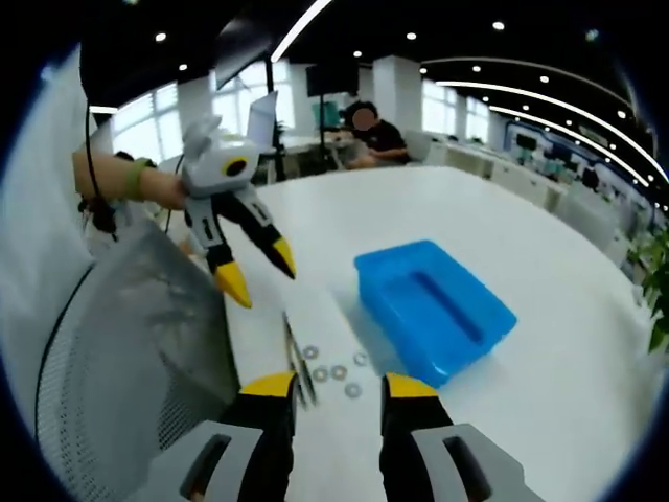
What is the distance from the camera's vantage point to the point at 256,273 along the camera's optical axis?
326mm

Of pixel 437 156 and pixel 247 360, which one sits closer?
pixel 247 360

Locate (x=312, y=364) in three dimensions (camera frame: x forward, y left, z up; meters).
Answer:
(0.208, 0.026, -0.098)

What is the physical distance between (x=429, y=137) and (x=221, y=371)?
2294 millimetres

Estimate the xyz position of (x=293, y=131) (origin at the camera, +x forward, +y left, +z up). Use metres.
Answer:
(3.263, 0.764, 2.364)

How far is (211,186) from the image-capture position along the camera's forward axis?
19.0cm

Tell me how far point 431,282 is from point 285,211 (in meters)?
0.372

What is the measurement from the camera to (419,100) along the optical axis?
2.919 meters

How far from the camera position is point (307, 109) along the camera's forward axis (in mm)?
3125

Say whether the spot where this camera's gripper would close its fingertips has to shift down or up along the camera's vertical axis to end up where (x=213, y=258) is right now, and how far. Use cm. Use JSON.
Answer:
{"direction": "up", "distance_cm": 7.0}

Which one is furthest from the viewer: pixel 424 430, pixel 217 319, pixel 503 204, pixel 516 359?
pixel 503 204

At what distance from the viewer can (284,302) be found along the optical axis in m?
0.277

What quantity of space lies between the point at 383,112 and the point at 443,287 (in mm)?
3830

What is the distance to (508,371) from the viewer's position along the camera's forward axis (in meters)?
0.174

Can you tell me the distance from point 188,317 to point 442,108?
5645 mm

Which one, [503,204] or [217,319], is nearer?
[217,319]

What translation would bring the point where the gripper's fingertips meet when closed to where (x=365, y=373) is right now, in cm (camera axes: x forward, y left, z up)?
(7.3, -2.3, -4.2)

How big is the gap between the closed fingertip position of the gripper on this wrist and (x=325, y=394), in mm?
81

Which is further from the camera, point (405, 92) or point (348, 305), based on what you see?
point (405, 92)

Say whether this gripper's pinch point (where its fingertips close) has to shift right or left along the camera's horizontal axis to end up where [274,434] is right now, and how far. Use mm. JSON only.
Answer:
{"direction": "left", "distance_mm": 25}

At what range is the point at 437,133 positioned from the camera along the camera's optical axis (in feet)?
12.879

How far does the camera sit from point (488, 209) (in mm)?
548

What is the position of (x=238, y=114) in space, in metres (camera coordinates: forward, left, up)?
(2.729, 1.615, 2.513)

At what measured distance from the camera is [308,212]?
0.500 m

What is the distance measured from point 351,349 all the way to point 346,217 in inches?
12.68

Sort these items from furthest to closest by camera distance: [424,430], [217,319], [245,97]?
[245,97], [217,319], [424,430]
